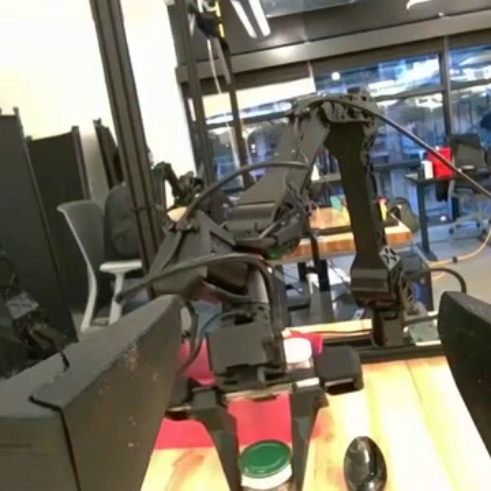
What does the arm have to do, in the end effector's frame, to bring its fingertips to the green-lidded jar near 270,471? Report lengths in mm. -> In the end effector's own frame, reaching the green-lidded jar near 270,471 takes a move of 18 millimeters left, 255 millimeters down and 186 millimeters forward.
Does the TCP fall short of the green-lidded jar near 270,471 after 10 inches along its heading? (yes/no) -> no
